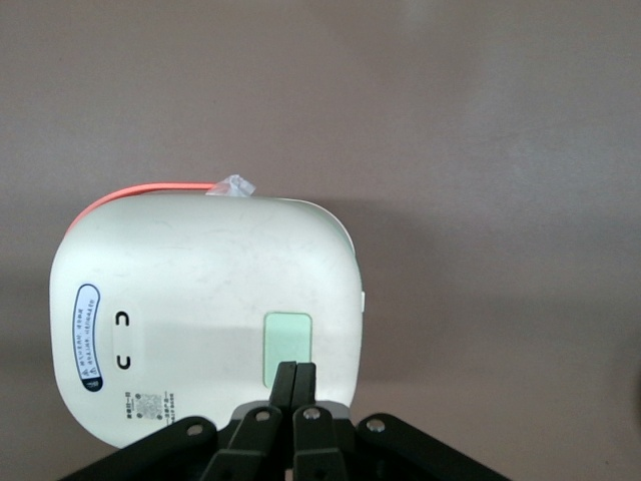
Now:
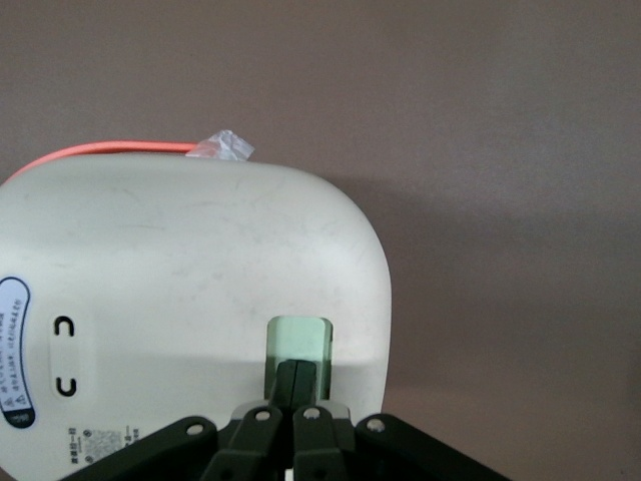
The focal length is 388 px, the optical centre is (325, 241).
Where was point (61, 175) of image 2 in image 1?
[120, 212]
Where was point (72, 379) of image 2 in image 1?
[127, 356]
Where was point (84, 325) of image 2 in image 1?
[136, 318]
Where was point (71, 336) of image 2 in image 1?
[127, 325]
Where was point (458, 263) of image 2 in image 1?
[444, 270]
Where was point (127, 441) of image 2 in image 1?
[165, 402]
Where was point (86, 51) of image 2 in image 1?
[131, 102]
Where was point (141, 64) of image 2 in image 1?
[174, 111]
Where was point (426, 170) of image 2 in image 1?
[413, 191]
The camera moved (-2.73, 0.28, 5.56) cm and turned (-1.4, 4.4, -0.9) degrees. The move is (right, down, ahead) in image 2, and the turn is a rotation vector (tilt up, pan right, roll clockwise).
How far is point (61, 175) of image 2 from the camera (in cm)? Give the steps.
Same point in image 1: (120, 212)
Lens distortion: small
Without the rotation = (120, 212) rotated by (1.4, -4.4, 0.9) degrees = (80, 197)
Shift in y = 197 − 175 = 22 px
Pixels from centre = 197 − 241 = -44 px
Depth = (focal length × move down − pixels from centre × move ahead) / shift = (388 × 0.28 − (-44) × 5.56) / 22 = (108.64 − (-244.64)) / 22 = 353.28 / 22 = 16.1 cm
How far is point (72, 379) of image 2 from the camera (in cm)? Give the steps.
Same point in image 1: (127, 356)
Lens distortion: small
Without the rotation = (127, 356) rotated by (1.4, -4.4, 0.9) degrees = (88, 347)
Shift in y = 347 − 379 = -32 px
Pixels from centre = 347 − 241 = 106 px
Depth = (focal length × move down − pixels from centre × move ahead) / shift = (388 × 0.28 − 106 × 5.56) / (-32) = (108.64 − 589.36) / (-32) = -480.72 / (-32) = 15.0 cm
